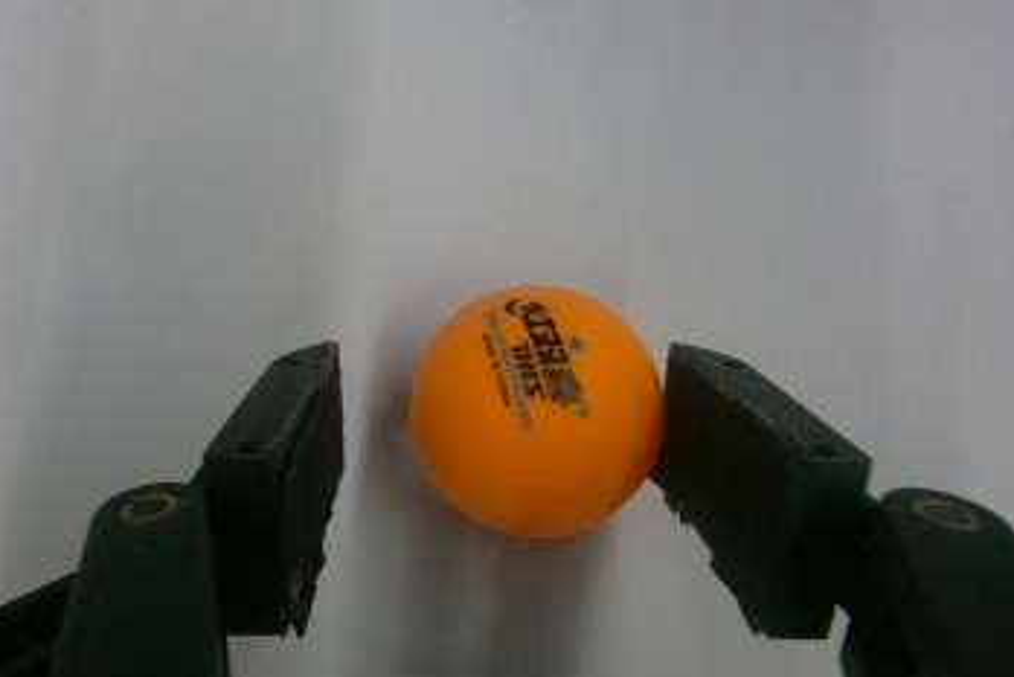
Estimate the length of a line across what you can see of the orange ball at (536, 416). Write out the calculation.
Actual size ≈ 3.7 cm
Edges: (536, 286), (536, 536)
Size in the image = 536 - 286 = 250 px
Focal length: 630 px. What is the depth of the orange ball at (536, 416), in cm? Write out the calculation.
Distance from the camera = focal length · actual size / size in the image = 630 · 3.7 / 250 = 9.3 cm
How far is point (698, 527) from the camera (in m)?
0.09
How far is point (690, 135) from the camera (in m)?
0.13
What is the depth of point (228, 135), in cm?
13.3
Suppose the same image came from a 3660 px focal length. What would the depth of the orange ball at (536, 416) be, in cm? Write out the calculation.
Distance from the camera = focal length · actual size / size in the image = 3660 · 3.7 / 250 = 54.2 cm
